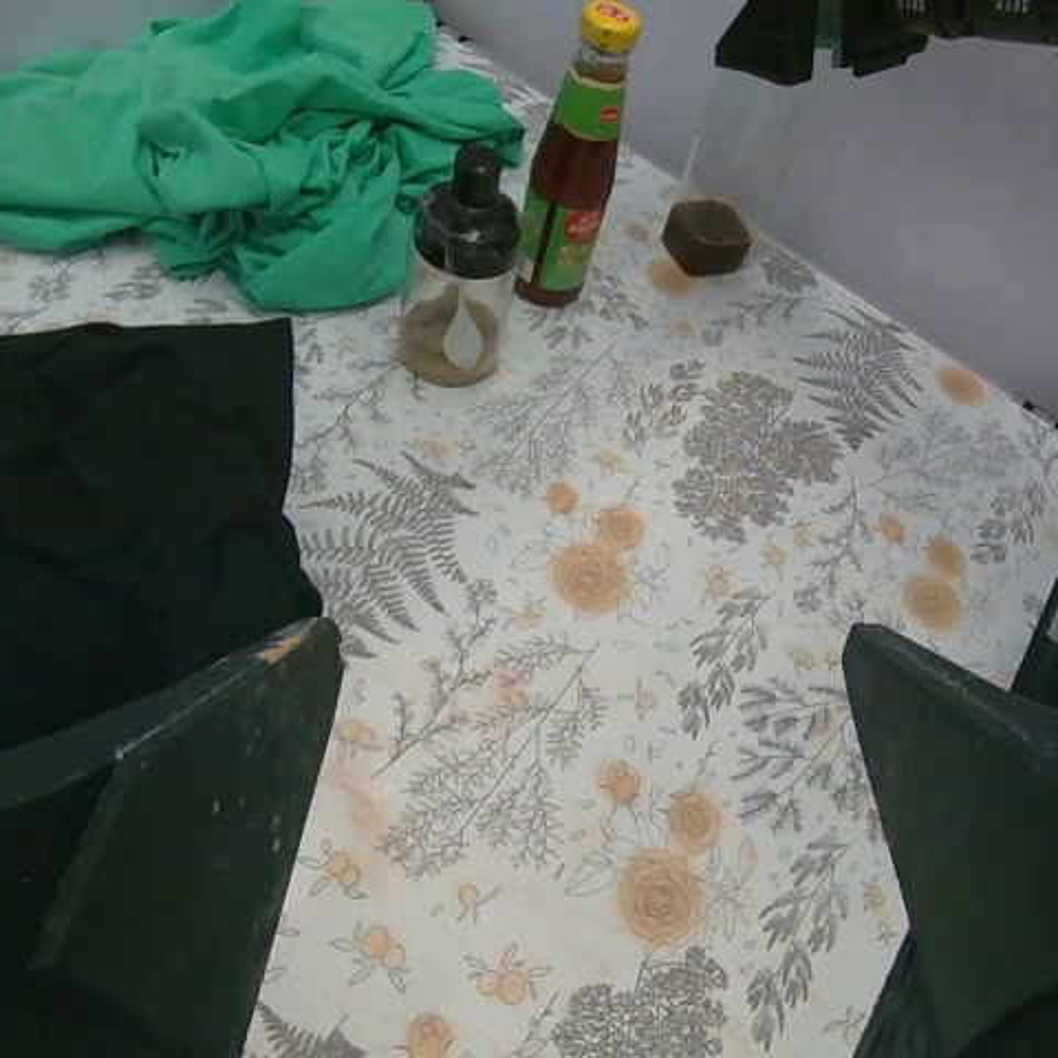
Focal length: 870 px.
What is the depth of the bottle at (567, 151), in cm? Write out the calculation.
Real size ≈ 4.8 cm
Edge pixels: (538, 146), (616, 161)
Apparent size = √((616 - 538)² + (161 - 146)²) = 79 px
Distance = focal length · real size / apparent size = 870 · 4.8 / 79 = 52.9 cm
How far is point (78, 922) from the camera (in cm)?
7.7
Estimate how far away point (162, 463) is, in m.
0.394
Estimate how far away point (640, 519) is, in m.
0.517
